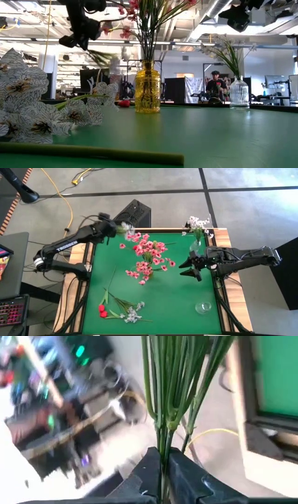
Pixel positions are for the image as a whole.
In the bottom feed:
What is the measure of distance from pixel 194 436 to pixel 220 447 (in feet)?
1.09

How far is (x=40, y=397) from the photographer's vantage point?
102.31 inches

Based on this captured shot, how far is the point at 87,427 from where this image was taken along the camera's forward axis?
281.5 centimetres

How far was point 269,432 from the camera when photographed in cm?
33.1

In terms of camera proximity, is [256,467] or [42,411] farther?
[42,411]

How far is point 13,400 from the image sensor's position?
8.379 feet

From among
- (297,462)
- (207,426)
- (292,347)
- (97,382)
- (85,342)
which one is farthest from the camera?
(97,382)

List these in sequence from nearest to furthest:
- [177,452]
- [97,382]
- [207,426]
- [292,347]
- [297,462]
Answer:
[177,452] < [292,347] < [297,462] < [207,426] < [97,382]

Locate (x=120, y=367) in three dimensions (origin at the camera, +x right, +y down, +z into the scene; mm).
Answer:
(-363, -685, 2601)

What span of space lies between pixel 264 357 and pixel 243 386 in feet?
0.17

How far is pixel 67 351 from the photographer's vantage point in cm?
225.2

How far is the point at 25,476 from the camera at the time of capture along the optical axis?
285.2 cm

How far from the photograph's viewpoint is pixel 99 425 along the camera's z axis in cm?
325.5

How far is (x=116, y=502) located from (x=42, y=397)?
2929mm

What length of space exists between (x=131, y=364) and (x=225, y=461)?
149.4cm

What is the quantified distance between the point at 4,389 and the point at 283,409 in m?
3.25

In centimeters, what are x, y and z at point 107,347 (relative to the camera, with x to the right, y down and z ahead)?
(-49.7, -87.4, 243.0)

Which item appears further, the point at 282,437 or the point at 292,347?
the point at 282,437

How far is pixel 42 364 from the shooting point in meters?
2.34

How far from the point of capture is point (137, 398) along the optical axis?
2723 mm

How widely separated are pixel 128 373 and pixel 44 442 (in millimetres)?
1353

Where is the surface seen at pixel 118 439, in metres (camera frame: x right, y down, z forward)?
(-0.550, 0.364, 3.609)

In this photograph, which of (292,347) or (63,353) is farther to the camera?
(63,353)
